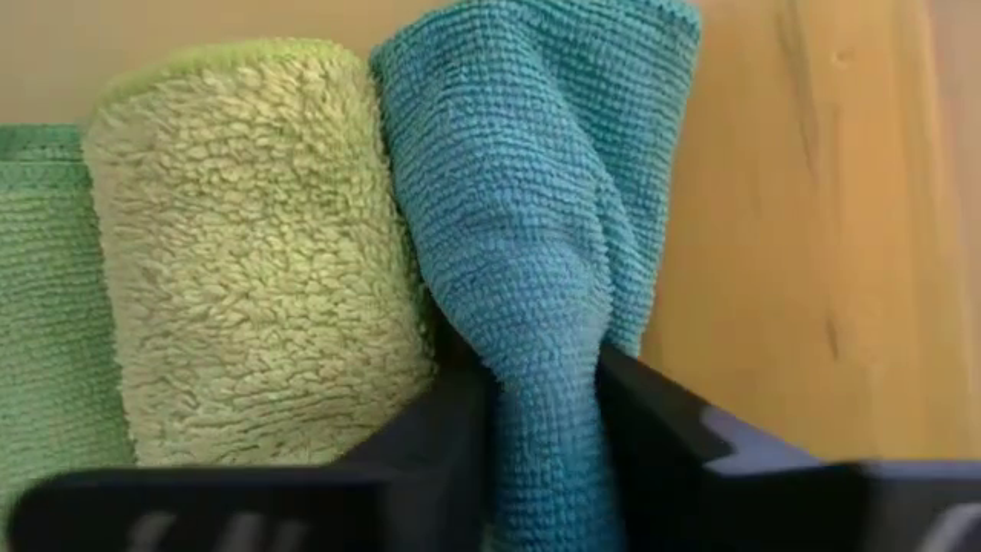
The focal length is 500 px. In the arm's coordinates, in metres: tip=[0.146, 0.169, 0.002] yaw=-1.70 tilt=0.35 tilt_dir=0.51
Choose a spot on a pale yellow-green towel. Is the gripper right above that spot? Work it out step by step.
Pale yellow-green towel: at (252, 252)
Spot straight below the gripper: (540, 362)
Gap right in the image ~ -0.049 m
Gap up in the image ~ 0.025 m
Image right, in the arm's axes = (cos(yaw), sin(yaw)) = (cos(-1.70), sin(-1.70)) = (-0.129, -0.992)
Image up, in the arm's axes = (-sin(yaw), cos(yaw)) = (0.992, -0.129)
Move = gap right * image right + gap up * image up = -0.049 * (-0.129, -0.992) + 0.025 * (0.992, -0.129) = (0.031, 0.045) m
Goal = tip + move = (0.146, 0.169) + (0.031, 0.045) = (0.177, 0.214) m
Distance to move = sqrt(0.031**2 + 0.045**2) = 0.055 m
Lined up (within 0.02 m)? 0.055 >= 0.02, so no
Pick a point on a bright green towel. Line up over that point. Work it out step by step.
Bright green towel: at (45, 292)
Spot straight below the gripper: (540, 362)
Gap right in the image ~ -0.109 m
Gap up in the image ~ 0.015 m
Image right, in the arm's axes = (cos(yaw), sin(yaw)) = (cos(-1.70), sin(-1.70)) = (-0.129, -0.992)
Image up, in the arm's axes = (-sin(yaw), cos(yaw)) = (0.992, -0.129)
Move = gap right * image right + gap up * image up = -0.109 * (-0.129, -0.992) + 0.015 * (0.992, -0.129) = (0.029, 0.106) m
Goal = tip + move = (0.146, 0.169) + (0.029, 0.106) = (0.175, 0.275) m
Distance to move = sqrt(0.029**2 + 0.106**2) = 0.110 m
Lined up before moving (within 0.02 m)? 0.110 >= 0.02, so no
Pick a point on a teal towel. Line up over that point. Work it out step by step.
Teal towel: at (535, 244)
Spot straight below the gripper: (540, 362)
Gap right in the image ~ 0.002 m
Gap up in the image ~ 0.026 m
Image right, in the arm's axes = (cos(yaw), sin(yaw)) = (cos(-1.70), sin(-1.70)) = (-0.129, -0.992)
Image up, in the arm's axes = (-sin(yaw), cos(yaw)) = (0.992, -0.129)
Move = gap right * image right + gap up * image up = 0.002 * (-0.129, -0.992) + 0.026 * (0.992, -0.129) = (0.026, -0.005) m
Goal = tip + move = (0.146, 0.169) + (0.026, -0.005) = (0.172, 0.164) m
Distance to move = sqrt(0.026**2 + (-0.005)**2) = 0.026 m
Lined up before moving (within 0.02 m)? 0.026 >= 0.02, so no
